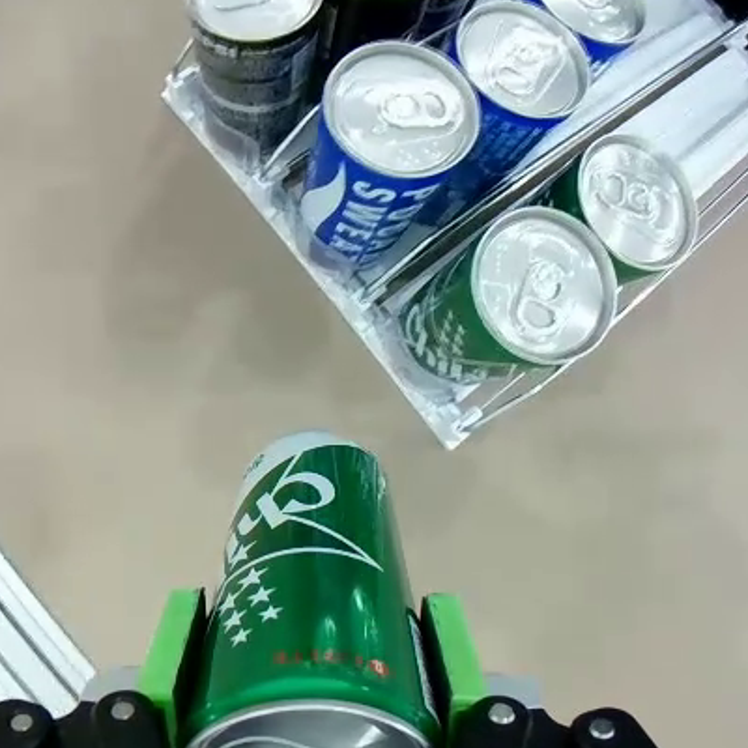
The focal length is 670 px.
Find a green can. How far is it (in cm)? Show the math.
Position in the image: (530, 298)
Edge pixels: (464, 252), (563, 362)
Size in pixels = √((563 − 464)² + (362 − 252)²) = 148 px
Actual size ≈ 4.8 cm
Distance from the camera = focal length × actual size ÷ size in pixels = 670 × 4.8 ÷ 148 = 21.7 cm
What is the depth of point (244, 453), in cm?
34.2
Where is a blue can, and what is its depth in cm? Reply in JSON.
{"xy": [524, 64], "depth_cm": 20.4}
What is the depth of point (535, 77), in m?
0.204
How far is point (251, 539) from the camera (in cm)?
15.0
